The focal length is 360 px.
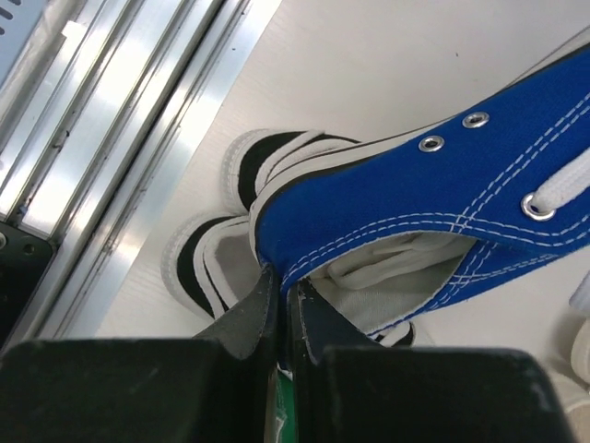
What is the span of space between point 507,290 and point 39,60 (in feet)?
1.475

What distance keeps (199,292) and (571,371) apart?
0.398 meters

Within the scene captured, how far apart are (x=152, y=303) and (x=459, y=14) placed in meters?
0.360

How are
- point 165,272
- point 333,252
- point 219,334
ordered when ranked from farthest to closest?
1. point 165,272
2. point 333,252
3. point 219,334

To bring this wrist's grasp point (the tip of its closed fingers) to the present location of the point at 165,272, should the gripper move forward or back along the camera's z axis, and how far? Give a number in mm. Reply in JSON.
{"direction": "forward", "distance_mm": 123}

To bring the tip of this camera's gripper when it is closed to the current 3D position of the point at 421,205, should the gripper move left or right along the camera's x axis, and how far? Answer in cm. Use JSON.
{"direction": "right", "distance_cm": 4.7}

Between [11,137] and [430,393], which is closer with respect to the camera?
[430,393]

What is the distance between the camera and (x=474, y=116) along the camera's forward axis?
13.4 cm

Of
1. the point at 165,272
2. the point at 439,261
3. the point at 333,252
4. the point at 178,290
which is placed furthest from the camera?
the point at 165,272

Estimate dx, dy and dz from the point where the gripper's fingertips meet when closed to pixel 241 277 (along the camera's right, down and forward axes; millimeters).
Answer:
(-29, 12, 68)

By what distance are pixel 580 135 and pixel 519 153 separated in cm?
1.7

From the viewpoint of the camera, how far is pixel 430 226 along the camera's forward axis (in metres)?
0.118

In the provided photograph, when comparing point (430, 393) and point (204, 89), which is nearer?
point (430, 393)

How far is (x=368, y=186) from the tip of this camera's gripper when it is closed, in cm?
4.8

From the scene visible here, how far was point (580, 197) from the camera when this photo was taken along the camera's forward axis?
10.6 centimetres

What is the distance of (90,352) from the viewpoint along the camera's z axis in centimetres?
3.4

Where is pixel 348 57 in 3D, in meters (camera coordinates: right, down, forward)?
(0.044, -0.138, 0.298)

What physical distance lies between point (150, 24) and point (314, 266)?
0.789 feet

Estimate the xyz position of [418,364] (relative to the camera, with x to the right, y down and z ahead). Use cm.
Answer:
(1.1, 1.3, 3.3)

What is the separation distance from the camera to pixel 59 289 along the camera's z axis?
0.276 metres

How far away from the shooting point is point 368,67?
0.995 ft

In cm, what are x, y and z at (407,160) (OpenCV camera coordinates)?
(4.3, -2.5, 14.0)

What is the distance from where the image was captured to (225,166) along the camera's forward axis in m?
0.264

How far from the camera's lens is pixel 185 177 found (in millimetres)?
280

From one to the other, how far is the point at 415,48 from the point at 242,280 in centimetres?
24.8

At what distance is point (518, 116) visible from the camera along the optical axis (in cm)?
12.3

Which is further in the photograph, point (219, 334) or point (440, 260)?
point (440, 260)
